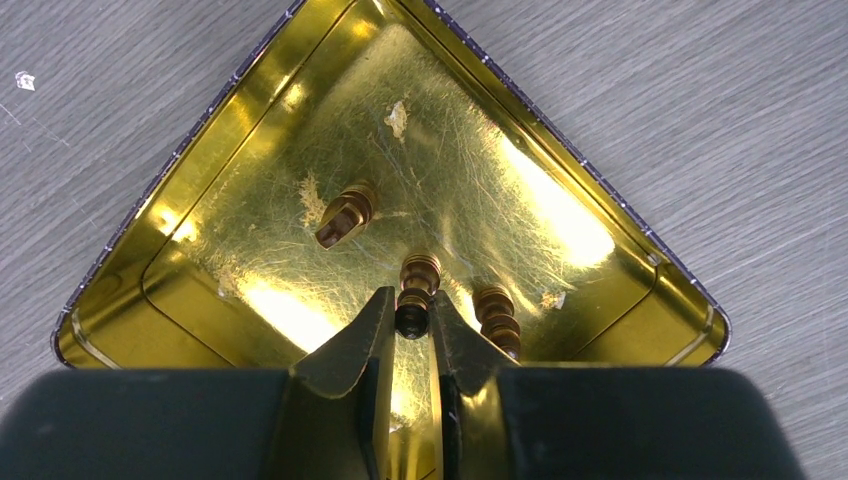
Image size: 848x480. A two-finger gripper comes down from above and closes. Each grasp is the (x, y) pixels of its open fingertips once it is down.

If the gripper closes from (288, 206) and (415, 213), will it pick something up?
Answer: Yes

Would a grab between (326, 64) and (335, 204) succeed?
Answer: No

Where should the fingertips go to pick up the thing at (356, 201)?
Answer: [[351, 164], [353, 250]]

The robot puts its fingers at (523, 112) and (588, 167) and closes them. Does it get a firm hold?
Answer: No

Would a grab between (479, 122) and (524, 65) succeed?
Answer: Yes

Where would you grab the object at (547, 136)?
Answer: [[505, 152], [561, 92]]

